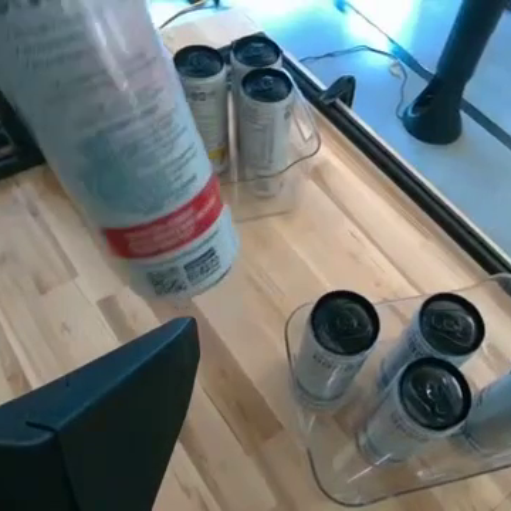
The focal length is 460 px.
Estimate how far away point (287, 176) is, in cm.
62.8
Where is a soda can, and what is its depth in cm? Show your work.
Location: (344, 321)
Opposite edges: (303, 339), (365, 359)
Span in the image = √((365 − 303)² + (359 − 339)²) = 65 px
True span ≈ 5.0 cm
Distance = focal length × true span / span in the image = 460 × 5.0 / 65 = 35.4 cm
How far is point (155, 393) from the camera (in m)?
0.083
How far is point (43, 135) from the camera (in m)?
0.161
